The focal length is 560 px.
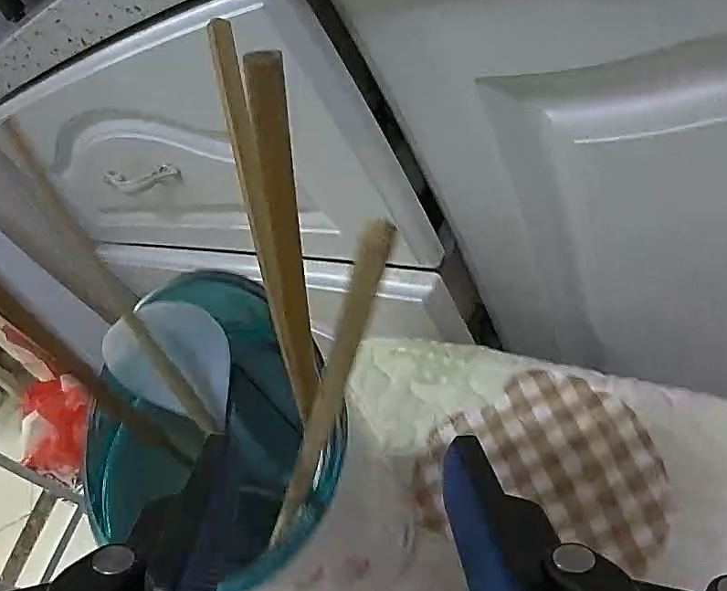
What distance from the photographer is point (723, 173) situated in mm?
227

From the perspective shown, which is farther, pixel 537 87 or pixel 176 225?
pixel 176 225

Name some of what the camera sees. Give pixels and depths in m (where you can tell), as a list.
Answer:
- cloth (601, 483): 0.238 m
- cup (254, 483)
- chopstick (346, 353): 0.108 m

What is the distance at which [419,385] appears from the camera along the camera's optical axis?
1.036 feet

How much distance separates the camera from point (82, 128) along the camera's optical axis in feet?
1.307

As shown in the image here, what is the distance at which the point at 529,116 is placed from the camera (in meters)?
0.261

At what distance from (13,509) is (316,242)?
133.3 centimetres

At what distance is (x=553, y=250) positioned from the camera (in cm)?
34.2

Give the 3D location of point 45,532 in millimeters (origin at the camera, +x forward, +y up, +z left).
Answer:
(1101, -563, 753)

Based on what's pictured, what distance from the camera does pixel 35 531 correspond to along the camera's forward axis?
111.9 cm

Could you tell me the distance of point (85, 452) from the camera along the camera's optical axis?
0.683 ft

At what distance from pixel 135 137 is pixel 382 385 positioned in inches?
9.88

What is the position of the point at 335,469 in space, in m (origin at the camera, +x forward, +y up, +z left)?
(0.175, -0.056, 0.009)

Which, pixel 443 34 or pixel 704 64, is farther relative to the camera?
pixel 443 34

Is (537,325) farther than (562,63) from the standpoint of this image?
Yes

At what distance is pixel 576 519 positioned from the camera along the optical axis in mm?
234

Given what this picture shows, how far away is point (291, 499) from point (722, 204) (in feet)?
0.804

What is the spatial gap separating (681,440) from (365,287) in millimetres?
214
